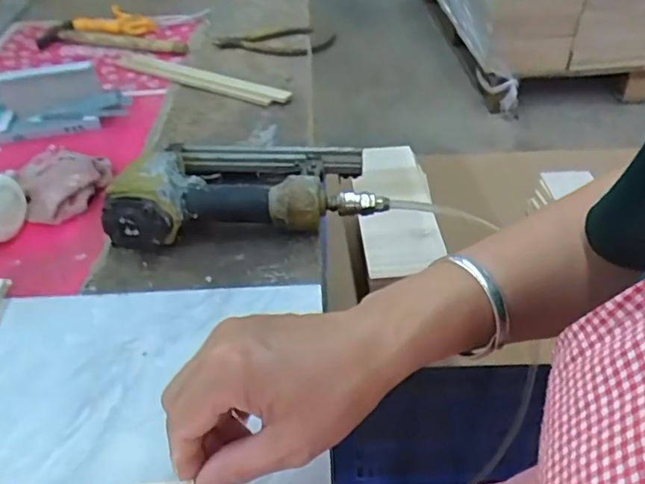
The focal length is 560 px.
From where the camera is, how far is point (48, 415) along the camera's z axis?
1.281 feet

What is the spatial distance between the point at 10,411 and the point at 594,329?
0.381 meters

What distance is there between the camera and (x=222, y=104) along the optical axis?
2.425 feet

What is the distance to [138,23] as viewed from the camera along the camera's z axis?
0.915 meters

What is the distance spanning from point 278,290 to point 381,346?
206 millimetres

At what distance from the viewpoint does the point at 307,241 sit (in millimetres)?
526

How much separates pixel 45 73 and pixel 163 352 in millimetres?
458

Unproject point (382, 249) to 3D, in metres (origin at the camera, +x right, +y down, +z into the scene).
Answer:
(0.075, 0.010, 0.700)

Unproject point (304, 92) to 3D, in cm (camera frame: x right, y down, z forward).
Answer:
(-2.4, -19.9, 74.4)

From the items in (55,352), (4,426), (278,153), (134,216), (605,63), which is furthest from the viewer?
(605,63)

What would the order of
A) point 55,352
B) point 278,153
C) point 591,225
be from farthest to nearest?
point 278,153 → point 55,352 → point 591,225

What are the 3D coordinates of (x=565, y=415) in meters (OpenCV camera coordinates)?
(0.082, 0.059, 0.189)

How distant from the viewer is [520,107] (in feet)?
6.286

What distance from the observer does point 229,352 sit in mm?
262

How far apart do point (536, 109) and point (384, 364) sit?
1.862 m

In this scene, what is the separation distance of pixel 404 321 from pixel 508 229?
0.344 feet

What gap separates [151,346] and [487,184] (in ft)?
2.605

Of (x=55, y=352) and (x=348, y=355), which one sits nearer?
(x=348, y=355)

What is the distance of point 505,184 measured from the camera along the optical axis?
106.2 cm

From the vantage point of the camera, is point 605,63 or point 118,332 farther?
point 605,63

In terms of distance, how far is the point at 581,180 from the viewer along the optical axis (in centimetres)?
90.0

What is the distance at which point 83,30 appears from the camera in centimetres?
90.2

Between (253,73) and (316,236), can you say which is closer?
(316,236)
